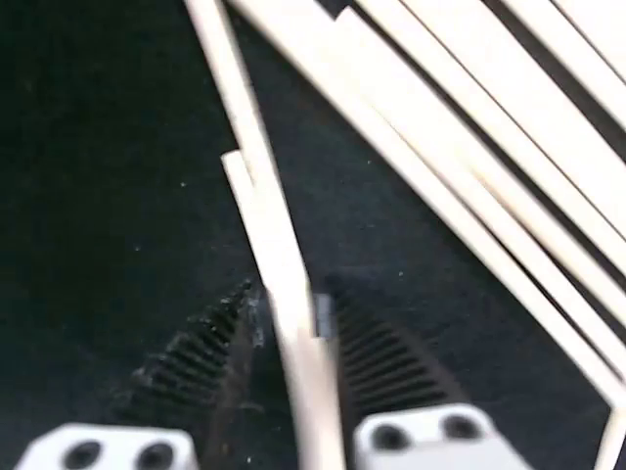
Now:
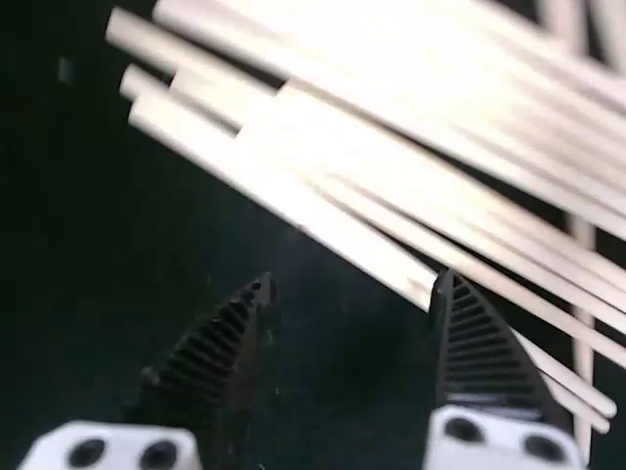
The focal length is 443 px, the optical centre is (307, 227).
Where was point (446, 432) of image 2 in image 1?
on the gripper
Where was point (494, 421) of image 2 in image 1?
on the gripper
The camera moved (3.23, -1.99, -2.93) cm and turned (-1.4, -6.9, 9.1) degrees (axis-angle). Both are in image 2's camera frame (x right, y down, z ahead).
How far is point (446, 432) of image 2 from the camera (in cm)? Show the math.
Match in image 1: it moves with the camera, so can't triangulate
Estimated depth ≈ 7.5 cm
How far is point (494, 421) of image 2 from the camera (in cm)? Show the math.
Match in image 1: it moves with the camera, so can't triangulate
Estimated depth ≈ 7.4 cm
